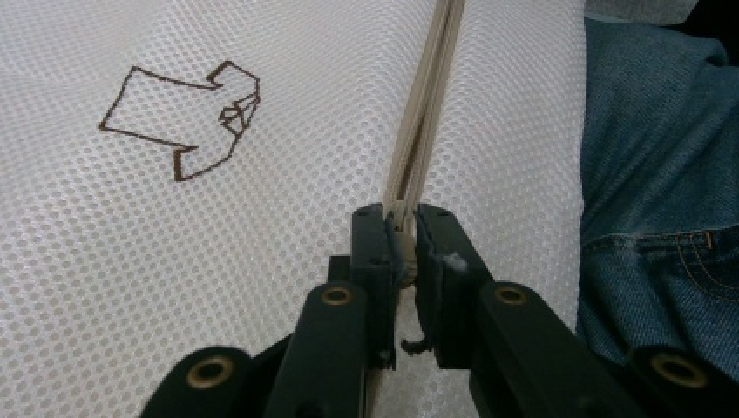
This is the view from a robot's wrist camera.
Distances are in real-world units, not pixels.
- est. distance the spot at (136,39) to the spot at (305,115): 98 millimeters.
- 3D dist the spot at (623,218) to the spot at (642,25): 129 millimeters.
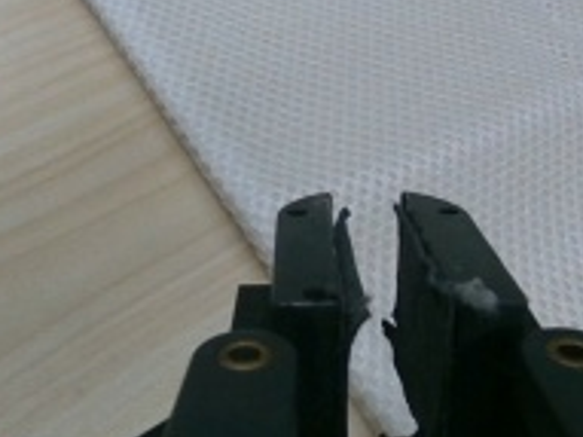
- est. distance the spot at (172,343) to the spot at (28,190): 59 millimeters.
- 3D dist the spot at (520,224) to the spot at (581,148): 39 millimeters.
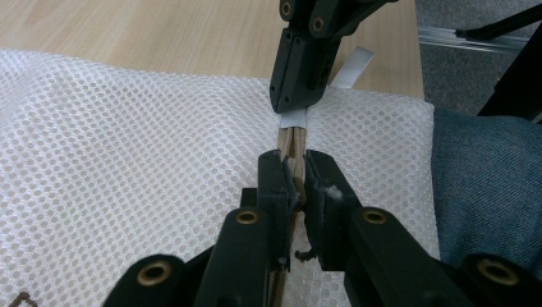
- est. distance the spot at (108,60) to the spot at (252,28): 94 millimeters.
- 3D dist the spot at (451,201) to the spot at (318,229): 129 millimeters.
